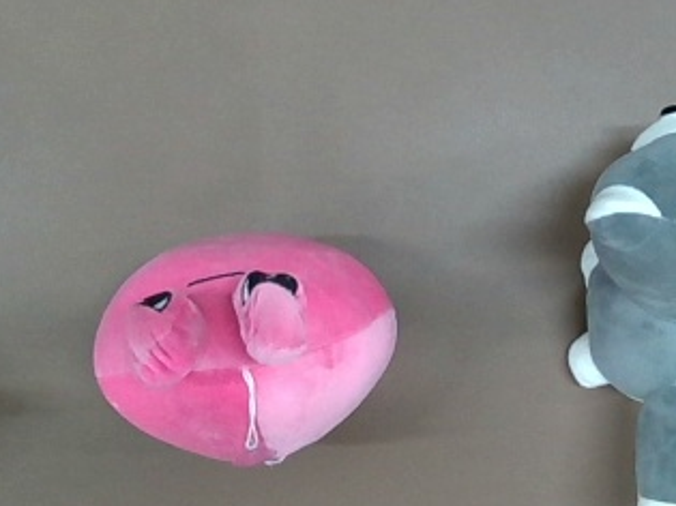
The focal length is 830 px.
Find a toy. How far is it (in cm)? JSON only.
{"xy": [239, 344], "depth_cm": 45.9}
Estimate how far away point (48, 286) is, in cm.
61.4
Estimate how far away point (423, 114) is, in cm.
60.8
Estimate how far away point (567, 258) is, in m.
0.615
